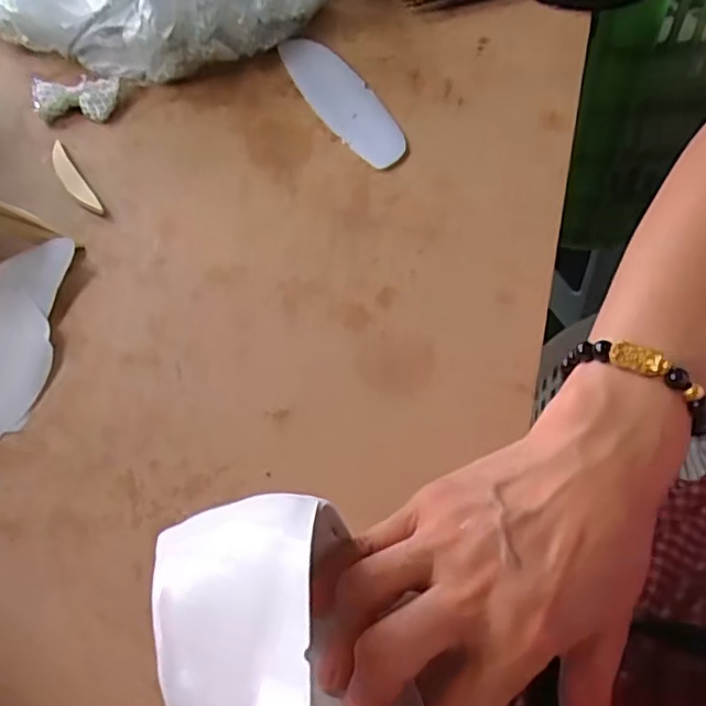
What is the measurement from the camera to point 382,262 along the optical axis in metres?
0.362

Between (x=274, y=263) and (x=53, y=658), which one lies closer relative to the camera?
(x=53, y=658)

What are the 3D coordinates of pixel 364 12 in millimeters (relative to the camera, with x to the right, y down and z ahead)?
(8, -252, 495)

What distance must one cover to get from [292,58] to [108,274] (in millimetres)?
212

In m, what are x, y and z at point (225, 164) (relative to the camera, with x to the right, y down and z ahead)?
(-0.079, -0.117, 0.416)

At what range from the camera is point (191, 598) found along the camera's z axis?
200 mm

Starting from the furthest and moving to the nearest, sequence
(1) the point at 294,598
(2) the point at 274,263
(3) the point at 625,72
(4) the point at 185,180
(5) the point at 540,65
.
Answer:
1. (3) the point at 625,72
2. (5) the point at 540,65
3. (4) the point at 185,180
4. (2) the point at 274,263
5. (1) the point at 294,598

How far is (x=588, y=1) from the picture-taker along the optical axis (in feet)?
1.565

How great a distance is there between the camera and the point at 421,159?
40.4 centimetres

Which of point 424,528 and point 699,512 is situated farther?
point 699,512

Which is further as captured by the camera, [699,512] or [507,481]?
[699,512]

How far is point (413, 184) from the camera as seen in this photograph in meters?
0.391

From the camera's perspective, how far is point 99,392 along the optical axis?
0.329 metres

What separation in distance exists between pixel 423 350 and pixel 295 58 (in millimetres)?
259

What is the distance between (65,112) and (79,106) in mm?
11

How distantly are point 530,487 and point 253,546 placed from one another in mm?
104

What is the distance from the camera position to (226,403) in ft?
1.048

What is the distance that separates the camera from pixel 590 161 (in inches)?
27.04

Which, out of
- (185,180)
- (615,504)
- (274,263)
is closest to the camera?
(615,504)

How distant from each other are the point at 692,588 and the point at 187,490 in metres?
0.275

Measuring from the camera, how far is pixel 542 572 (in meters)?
0.230

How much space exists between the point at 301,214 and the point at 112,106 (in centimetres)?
16.7

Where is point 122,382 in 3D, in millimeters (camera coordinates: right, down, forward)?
(-114, 15, 331)
